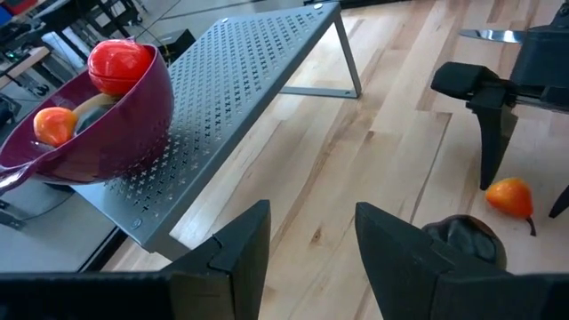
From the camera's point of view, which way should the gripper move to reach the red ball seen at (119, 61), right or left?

left

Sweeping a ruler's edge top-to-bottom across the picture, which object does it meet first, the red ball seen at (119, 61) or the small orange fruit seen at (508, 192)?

the red ball

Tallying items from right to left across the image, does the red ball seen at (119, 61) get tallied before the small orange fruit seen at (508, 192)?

no

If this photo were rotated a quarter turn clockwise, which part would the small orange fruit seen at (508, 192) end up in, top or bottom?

bottom

